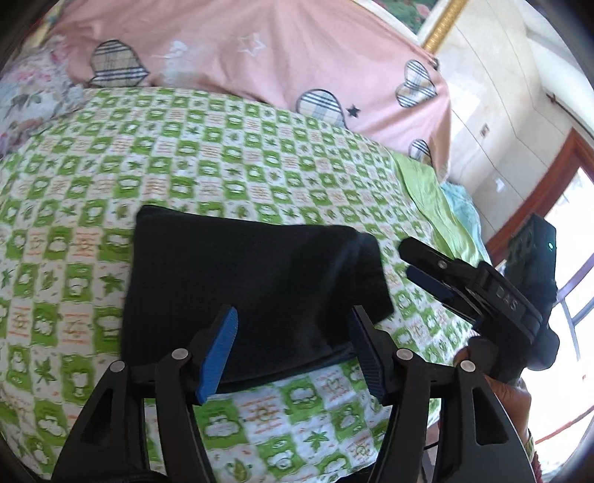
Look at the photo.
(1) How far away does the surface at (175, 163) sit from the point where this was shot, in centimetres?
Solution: about 30 cm
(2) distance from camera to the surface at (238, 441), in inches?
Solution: about 5 in
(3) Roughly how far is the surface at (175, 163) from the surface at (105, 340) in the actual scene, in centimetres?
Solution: about 27 cm
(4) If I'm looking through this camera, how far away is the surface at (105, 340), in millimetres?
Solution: about 137 mm
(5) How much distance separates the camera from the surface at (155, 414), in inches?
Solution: about 5 in
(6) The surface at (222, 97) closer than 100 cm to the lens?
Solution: yes
